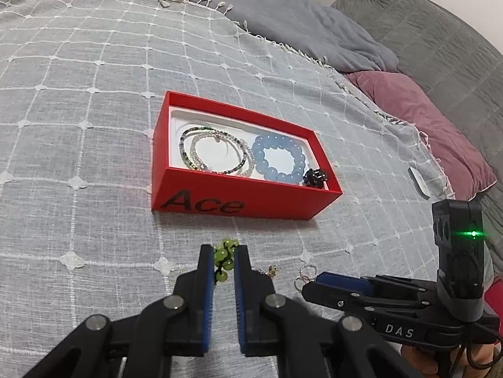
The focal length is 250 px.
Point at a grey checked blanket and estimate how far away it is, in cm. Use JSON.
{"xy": [30, 178], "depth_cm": 17.0}
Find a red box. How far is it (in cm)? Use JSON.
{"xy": [233, 201], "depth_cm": 21.2}
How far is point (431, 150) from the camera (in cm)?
57.8
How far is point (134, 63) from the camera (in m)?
0.316
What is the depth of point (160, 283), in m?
0.174
